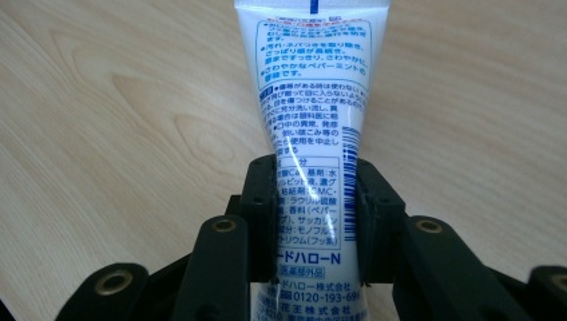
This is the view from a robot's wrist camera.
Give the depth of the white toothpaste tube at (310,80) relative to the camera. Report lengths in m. 0.093 meters.
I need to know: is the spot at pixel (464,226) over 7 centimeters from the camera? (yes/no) Yes.
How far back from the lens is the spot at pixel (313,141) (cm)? 9.0 centimeters.
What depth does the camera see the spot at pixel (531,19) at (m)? 0.153 meters.
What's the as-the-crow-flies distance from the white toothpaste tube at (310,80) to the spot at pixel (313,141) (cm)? 2.0 centimeters.
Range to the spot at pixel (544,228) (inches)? 4.9 inches.
